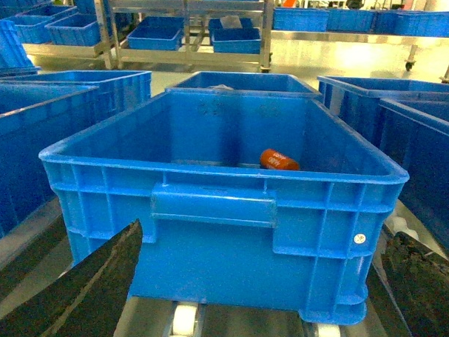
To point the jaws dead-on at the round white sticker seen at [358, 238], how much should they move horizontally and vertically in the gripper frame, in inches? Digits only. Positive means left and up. [-4.2, -4.6]
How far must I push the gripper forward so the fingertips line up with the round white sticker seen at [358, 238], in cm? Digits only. 12.1
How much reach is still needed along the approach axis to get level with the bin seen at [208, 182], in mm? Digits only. 129
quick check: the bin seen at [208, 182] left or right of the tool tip left
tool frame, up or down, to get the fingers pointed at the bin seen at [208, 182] down
